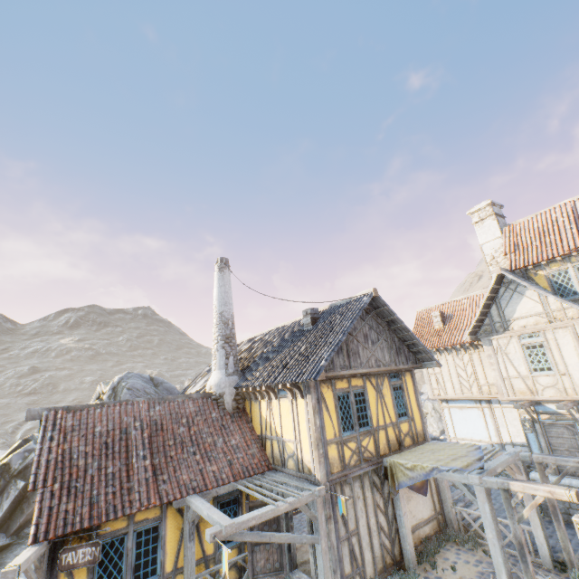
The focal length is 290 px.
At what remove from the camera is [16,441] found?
36.4m

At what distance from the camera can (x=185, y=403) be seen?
11.6 m

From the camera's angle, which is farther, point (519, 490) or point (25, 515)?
point (25, 515)

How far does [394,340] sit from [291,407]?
5194 mm

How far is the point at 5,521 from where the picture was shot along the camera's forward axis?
1255 centimetres

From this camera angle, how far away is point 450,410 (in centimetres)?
1772

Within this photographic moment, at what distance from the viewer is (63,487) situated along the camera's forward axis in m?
7.75

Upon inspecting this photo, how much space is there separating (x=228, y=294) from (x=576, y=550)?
15103 millimetres

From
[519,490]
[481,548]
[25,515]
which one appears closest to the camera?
[519,490]

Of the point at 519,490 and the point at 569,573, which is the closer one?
the point at 519,490

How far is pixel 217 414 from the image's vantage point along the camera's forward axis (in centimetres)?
1168

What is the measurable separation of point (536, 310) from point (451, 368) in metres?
5.76

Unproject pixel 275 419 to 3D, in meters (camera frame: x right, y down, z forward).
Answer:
(-0.51, 4.75, 10.60)

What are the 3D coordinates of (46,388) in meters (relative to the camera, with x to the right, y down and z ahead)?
(-46.04, 18.78, 54.88)

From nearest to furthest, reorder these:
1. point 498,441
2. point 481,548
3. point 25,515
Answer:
point 481,548 → point 25,515 → point 498,441

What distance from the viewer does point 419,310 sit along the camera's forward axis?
21609 millimetres

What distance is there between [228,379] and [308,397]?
14.6 feet

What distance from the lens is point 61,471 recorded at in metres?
8.00

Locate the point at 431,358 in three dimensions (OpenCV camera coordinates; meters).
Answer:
(5.98, 2.92, 12.22)

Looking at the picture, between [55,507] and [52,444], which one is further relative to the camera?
[52,444]

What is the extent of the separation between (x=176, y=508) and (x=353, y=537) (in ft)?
17.4

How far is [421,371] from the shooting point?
70875mm

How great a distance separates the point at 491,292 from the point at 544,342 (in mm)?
2945
